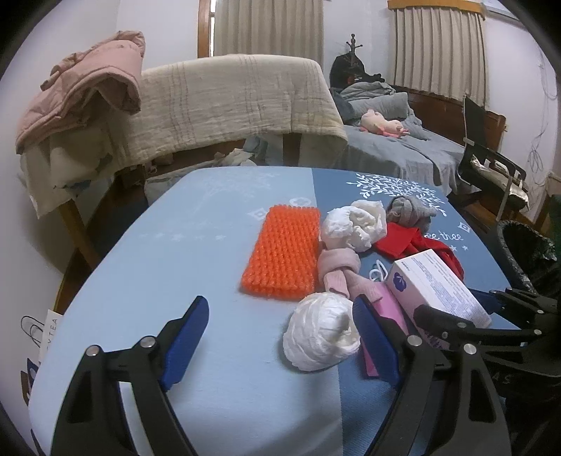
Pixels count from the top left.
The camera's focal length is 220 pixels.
Which is farther out, the spot at (421, 357) or the bed at (403, 154)?
the bed at (403, 154)
Depth estimate for the spot at (161, 281), please.
approximately 19.5 centimetres
closest to cam between the spot at (421, 260) and the spot at (253, 182)?
the spot at (421, 260)
For this image, is the camera closer to the spot at (444, 318) or not, when compared with the spot at (405, 121)? Return a boolean.
true
I need the actual distance from the spot at (404, 85) to the bed at (403, 154), not the on-screen one.
approximately 241.2 centimetres
